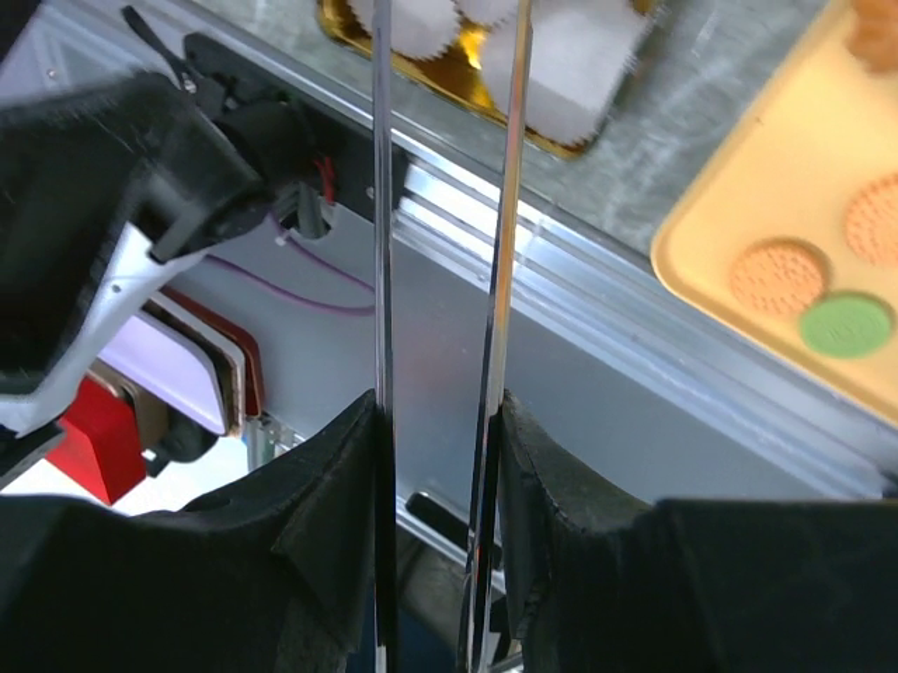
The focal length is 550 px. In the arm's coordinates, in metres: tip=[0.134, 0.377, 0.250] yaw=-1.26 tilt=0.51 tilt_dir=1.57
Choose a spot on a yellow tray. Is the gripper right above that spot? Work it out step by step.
Yellow tray: at (815, 140)
Going straight down, the gripper lands at: (652, 116)
Offset right in the image ≈ 0.082 m
Offset up in the image ≈ 0.002 m
Image right, in the arm's axes = (cos(yaw), sin(yaw)) = (cos(-1.26), sin(-1.26)) = (0.306, -0.952)
Image up, in the arm's axes = (-sin(yaw), cos(yaw)) = (0.952, 0.306)
Move = offset right · image right + offset up · image up = 0.082 · (0.306, -0.952) + 0.002 · (0.952, 0.306) = (0.027, -0.077) m
Target = tip + move = (0.134, 0.377) + (0.027, -0.077) = (0.161, 0.300) m
Distance to move = √(0.027² + (-0.077)²) = 0.082 m
Lined up (within 0.02 m)? 0.082 ≥ 0.02, so no
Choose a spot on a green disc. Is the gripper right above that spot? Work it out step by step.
Green disc: at (846, 325)
Going straight down, the gripper lands at: (652, 116)
Offset right in the image ≈ 0.134 m
Offset up in the image ≈ -0.095 m
Image right, in the arm's axes = (cos(yaw), sin(yaw)) = (cos(-1.26), sin(-1.26)) = (0.306, -0.952)
Image up, in the arm's axes = (-sin(yaw), cos(yaw)) = (0.952, 0.306)
Move = offset right · image right + offset up · image up = 0.134 · (0.306, -0.952) + (-0.095) · (0.952, 0.306) = (-0.049, -0.157) m
Target = tip + move = (0.134, 0.377) + (-0.049, -0.157) = (0.085, 0.220) m
Distance to move = √((-0.049)² + (-0.157)²) = 0.164 m
Lined up (within 0.02 m)? 0.164 ≥ 0.02, so no
